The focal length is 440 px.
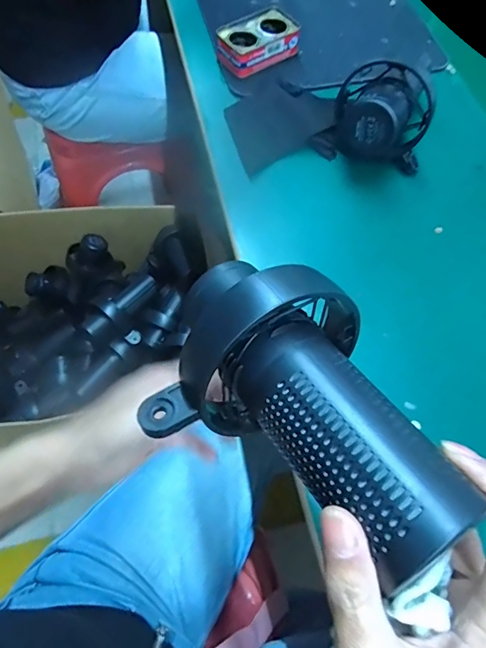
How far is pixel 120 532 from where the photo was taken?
0.488 metres

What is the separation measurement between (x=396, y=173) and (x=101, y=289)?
2.095 ft

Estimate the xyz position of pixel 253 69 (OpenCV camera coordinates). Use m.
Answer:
(0.013, -0.321, 0.550)

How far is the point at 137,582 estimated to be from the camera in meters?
0.454

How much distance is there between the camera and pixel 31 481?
0.297 meters

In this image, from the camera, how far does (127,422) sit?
30.9cm

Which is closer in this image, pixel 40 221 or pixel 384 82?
pixel 384 82

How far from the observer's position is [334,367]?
7.86 inches

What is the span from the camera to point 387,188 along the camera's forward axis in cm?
48.5

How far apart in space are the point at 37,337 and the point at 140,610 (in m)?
0.762

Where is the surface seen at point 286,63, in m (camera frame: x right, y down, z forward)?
(0.055, -0.330, 0.555)

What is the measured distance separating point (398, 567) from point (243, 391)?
97 mm

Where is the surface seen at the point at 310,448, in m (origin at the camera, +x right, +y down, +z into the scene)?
(0.028, 0.052, 0.183)

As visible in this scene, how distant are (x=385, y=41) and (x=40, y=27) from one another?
55.8 centimetres

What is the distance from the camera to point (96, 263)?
952mm

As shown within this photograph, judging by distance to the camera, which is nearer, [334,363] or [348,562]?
[348,562]

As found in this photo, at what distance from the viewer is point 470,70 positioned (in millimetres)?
590

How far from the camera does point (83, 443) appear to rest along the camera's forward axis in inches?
11.94

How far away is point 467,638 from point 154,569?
1.248 feet

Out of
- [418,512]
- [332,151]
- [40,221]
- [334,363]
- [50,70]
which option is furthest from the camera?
[40,221]

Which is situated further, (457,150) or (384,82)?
(457,150)

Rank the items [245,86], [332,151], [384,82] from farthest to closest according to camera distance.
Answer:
[245,86] > [332,151] > [384,82]

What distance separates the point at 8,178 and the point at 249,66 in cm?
72.0
